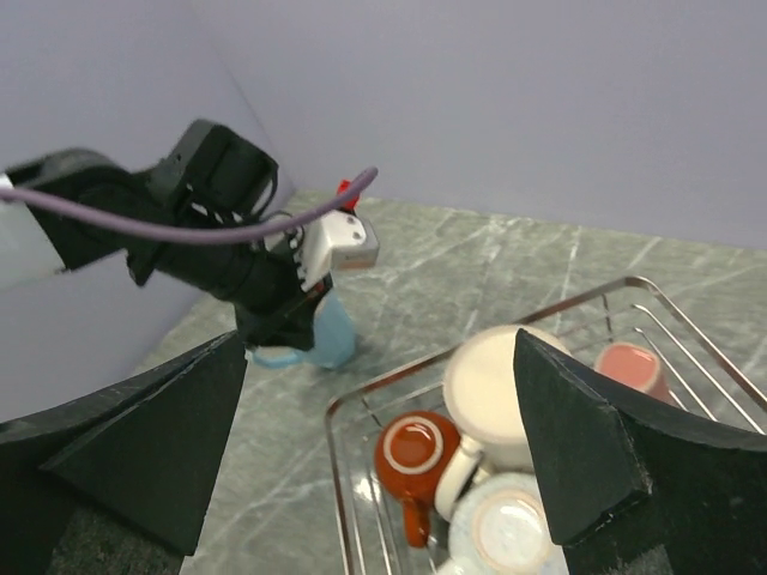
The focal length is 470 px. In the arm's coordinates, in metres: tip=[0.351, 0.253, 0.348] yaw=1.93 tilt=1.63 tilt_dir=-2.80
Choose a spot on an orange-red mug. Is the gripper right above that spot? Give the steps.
Orange-red mug: pixel (411, 445)
Going straight down, the gripper lands at: (500, 541)
Error right in the picture ≈ -0.067 m
Error up in the picture ≈ 0.088 m
Picture right, in the arm's axes = (cos(yaw), sin(yaw)) = (cos(1.93), sin(1.93)) = (-0.352, 0.936)
Picture up, in the arm's axes = (-sin(yaw), cos(yaw)) = (-0.936, -0.352)
Move = error right · picture right + error up · picture up = -0.067 · (-0.352, 0.936) + 0.088 · (-0.936, -0.352) = (-0.059, -0.094) m
New position = tip + move = (0.351, 0.253) + (-0.059, -0.094) = (0.292, 0.159) m
Length of the move = √((-0.059)² + (-0.094)²) = 0.111 m
Lined up (within 0.02 m)? 0.111 ≥ 0.02, so no
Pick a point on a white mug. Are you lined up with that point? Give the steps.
White mug: pixel (509, 527)
Going straight down, the gripper lands at: (500, 541)
Error right in the picture ≈ 0.008 m
Error up in the picture ≈ 0.008 m
Picture right, in the arm's axes = (cos(yaw), sin(yaw)) = (cos(1.93), sin(1.93)) = (-0.352, 0.936)
Picture up, in the arm's axes = (-sin(yaw), cos(yaw)) = (-0.936, -0.352)
Move = error right · picture right + error up · picture up = 0.008 · (-0.352, 0.936) + 0.008 · (-0.936, -0.352) = (-0.010, 0.005) m
New position = tip + move = (0.351, 0.253) + (-0.010, 0.005) = (0.341, 0.258) m
Length of the move = √((-0.010)² + 0.005²) = 0.011 m
Lined up (within 0.02 m)? 0.011 < 0.02, so yes
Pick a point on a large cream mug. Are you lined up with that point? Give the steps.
Large cream mug: pixel (497, 382)
Going straight down, the gripper lands at: (500, 541)
Error right in the picture ≈ 0.017 m
Error up in the picture ≈ 0.103 m
Picture right, in the arm's axes = (cos(yaw), sin(yaw)) = (cos(1.93), sin(1.93)) = (-0.352, 0.936)
Picture up, in the arm's axes = (-sin(yaw), cos(yaw)) = (-0.936, -0.352)
Move = error right · picture right + error up · picture up = 0.017 · (-0.352, 0.936) + 0.103 · (-0.936, -0.352) = (-0.102, -0.020) m
New position = tip + move = (0.351, 0.253) + (-0.102, -0.020) = (0.249, 0.233) m
Length of the move = √((-0.102)² + (-0.020)²) = 0.104 m
Lined up (within 0.02 m)? 0.104 ≥ 0.02, so no
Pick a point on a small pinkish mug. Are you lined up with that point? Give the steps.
Small pinkish mug: pixel (633, 367)
Going straight down, the gripper lands at: (500, 541)
Error right in the picture ≈ 0.115 m
Error up in the picture ≈ 0.108 m
Picture right, in the arm's axes = (cos(yaw), sin(yaw)) = (cos(1.93), sin(1.93)) = (-0.352, 0.936)
Picture up, in the arm's axes = (-sin(yaw), cos(yaw)) = (-0.936, -0.352)
Move = error right · picture right + error up · picture up = 0.115 · (-0.352, 0.936) + 0.108 · (-0.936, -0.352) = (-0.142, 0.070) m
New position = tip + move = (0.351, 0.253) + (-0.142, 0.070) = (0.209, 0.323) m
Length of the move = √((-0.142)² + 0.070²) = 0.158 m
Lined up (within 0.02 m)? 0.158 ≥ 0.02, so no
